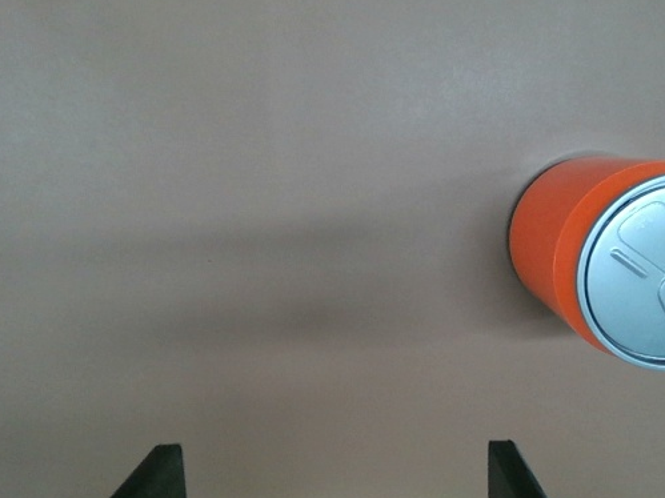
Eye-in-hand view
<question>From where this photo was taken, how far away is the can near (647,266)? Use cm.</question>
<answer>The picture puts the can near (647,266) at a depth of 39.4 centimeters.</answer>
<question>Next: point (568,185) or point (351,369), which is closer to the camera?</question>
<answer>Measured from the camera, the closer of point (568,185) and point (351,369) is point (568,185).</answer>
<question>the depth at point (261,365)? Use cm.</question>
<answer>Relative to the camera, point (261,365) sits at a depth of 66.6 centimeters.</answer>
<question>I want to know how far point (317,120) is from the camera. Use cm.</question>
<answer>From the viewpoint of this photo, point (317,120) is 59.9 centimeters away.</answer>
<question>Judging from the image, how far is point (568,185) from the can near (647,266)? Use cm.</question>
<answer>In the real scene, point (568,185) and the can near (647,266) are separated by 11.6 centimeters, point to point.</answer>
<question>depth of point (37,243)
Use cm.</question>
<answer>Relative to the camera, point (37,243) sits at a depth of 66.4 centimeters.</answer>
